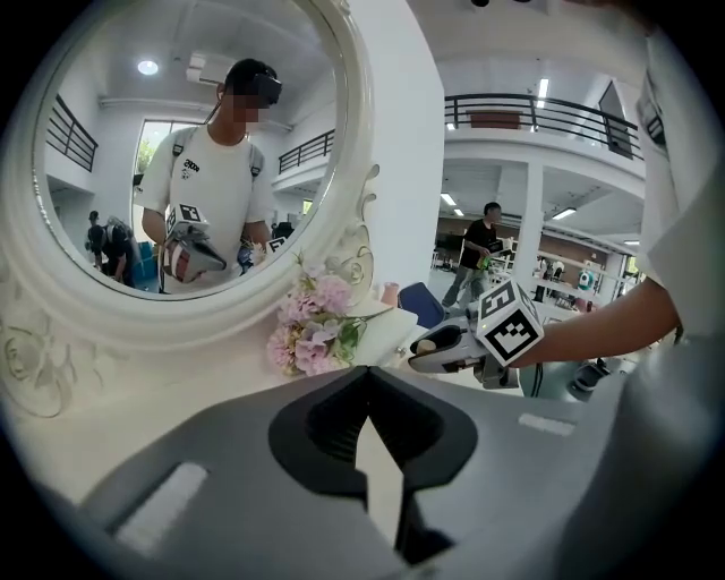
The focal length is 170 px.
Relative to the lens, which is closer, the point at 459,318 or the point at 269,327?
the point at 269,327

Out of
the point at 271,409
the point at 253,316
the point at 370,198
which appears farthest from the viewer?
the point at 370,198

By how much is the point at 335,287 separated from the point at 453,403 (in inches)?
6.63

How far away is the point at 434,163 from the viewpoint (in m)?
0.672

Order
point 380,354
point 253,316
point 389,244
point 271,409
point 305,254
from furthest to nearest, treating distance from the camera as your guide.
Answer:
1. point 389,244
2. point 380,354
3. point 305,254
4. point 253,316
5. point 271,409

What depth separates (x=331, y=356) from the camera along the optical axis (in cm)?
20.4

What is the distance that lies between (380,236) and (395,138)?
271 mm

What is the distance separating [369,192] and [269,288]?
274 mm

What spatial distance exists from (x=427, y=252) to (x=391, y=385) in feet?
2.947

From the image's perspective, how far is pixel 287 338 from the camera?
0.201 m

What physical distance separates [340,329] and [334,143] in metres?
0.333

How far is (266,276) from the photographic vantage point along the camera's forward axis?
219 mm

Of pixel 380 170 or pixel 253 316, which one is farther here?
pixel 380 170

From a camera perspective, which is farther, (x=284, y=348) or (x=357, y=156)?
(x=357, y=156)

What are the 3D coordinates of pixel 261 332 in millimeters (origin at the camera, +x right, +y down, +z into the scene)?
(-144, 62, 215)

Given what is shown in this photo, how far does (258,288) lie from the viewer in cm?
20.7

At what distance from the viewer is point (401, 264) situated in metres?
0.603

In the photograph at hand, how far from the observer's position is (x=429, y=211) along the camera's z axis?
75.6 cm

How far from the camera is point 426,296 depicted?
0.840 metres

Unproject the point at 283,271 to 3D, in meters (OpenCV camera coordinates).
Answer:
(-0.116, -0.024, 0.233)

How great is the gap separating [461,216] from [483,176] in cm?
215.9

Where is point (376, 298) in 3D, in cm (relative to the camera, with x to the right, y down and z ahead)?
(3.5, 3.0, 48.0)

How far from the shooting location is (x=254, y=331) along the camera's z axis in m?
0.206
